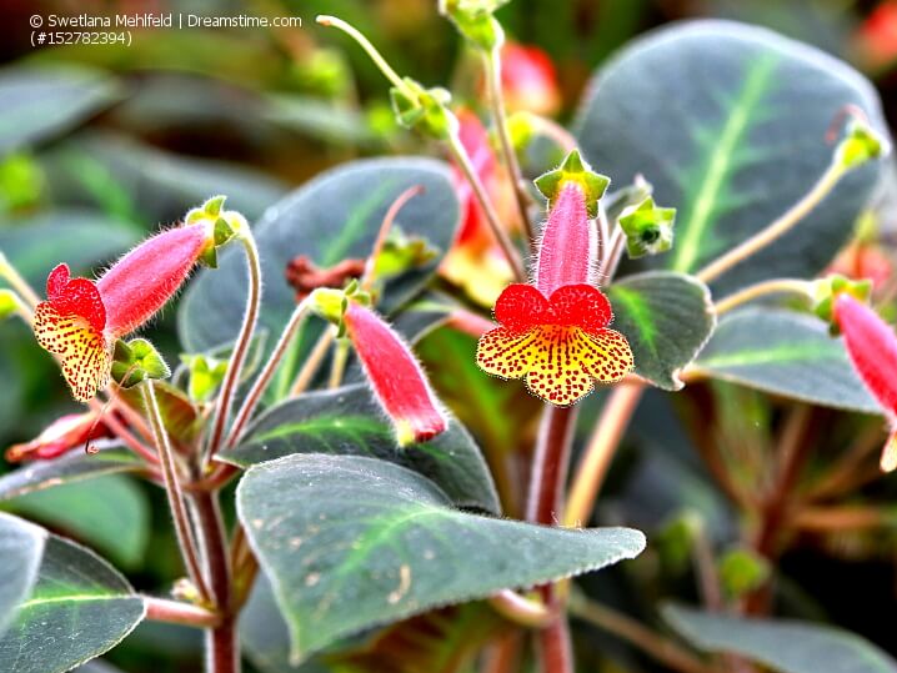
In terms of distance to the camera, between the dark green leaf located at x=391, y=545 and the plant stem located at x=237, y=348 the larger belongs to the plant stem.
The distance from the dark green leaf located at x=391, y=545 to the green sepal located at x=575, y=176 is 7 centimetres.
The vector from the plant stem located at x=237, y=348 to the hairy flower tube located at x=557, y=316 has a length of 4 centimetres.
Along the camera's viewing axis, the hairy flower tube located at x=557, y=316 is 25 centimetres out.
